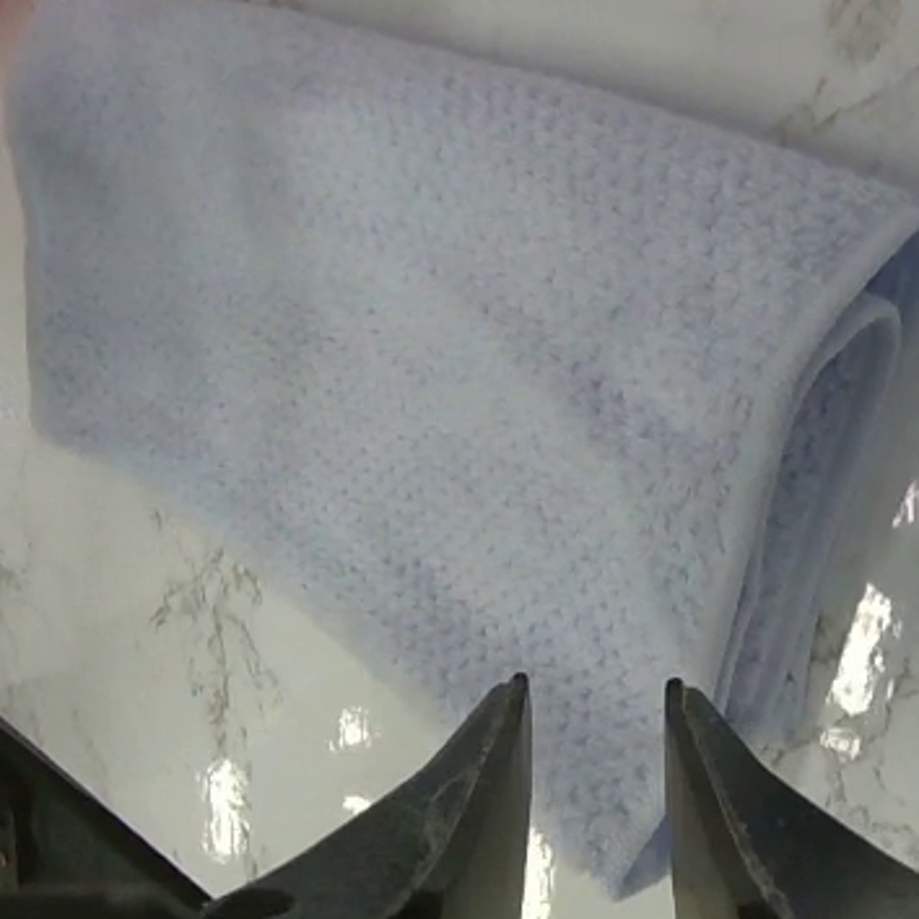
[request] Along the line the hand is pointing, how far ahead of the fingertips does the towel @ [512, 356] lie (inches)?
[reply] 2.9in
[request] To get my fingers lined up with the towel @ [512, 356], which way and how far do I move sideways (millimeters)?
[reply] left by 15mm
